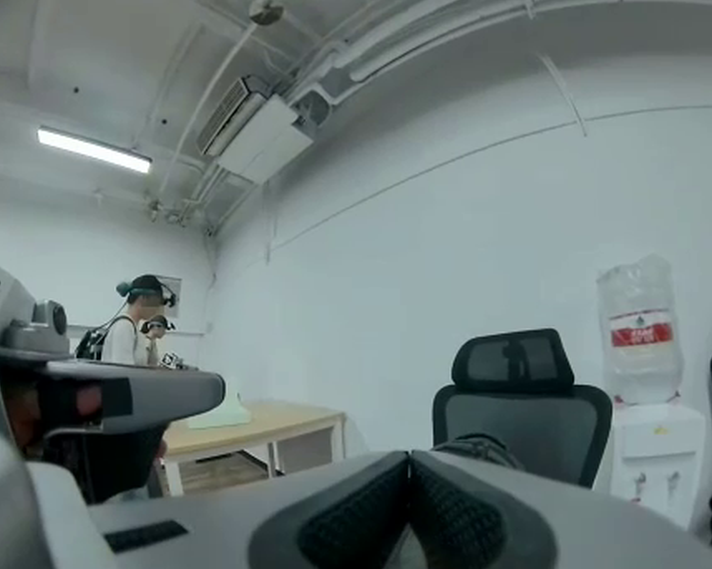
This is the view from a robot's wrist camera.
In the real scene, the spot at (271, 150) and the spot at (229, 458) are separated by 3.05 m, point to point.
The spot at (377, 110) lies at roughly 1.86 m from the camera.
Of the spot at (209, 452) and the spot at (271, 150), the one farther from the camera is the spot at (271, 150).
Checking the spot at (229, 458) against the spot at (329, 440), the one with less depth is the spot at (329, 440).
Along the camera's viewing axis, the spot at (196, 309) is 3.36 m out.
Relative to the camera, the spot at (570, 470) sits at a depth of 0.33 m.
